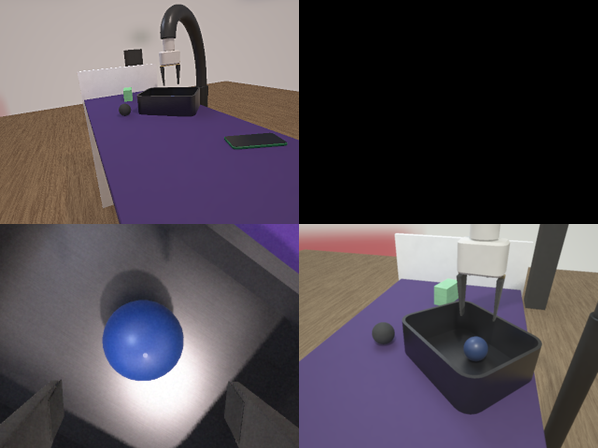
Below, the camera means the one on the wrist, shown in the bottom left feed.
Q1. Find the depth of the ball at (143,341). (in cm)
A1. 16.0

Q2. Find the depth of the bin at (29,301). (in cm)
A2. 20.3

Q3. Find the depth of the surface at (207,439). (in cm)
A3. 25.1

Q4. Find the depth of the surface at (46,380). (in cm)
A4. 22.3

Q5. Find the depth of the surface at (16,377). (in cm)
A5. 22.1

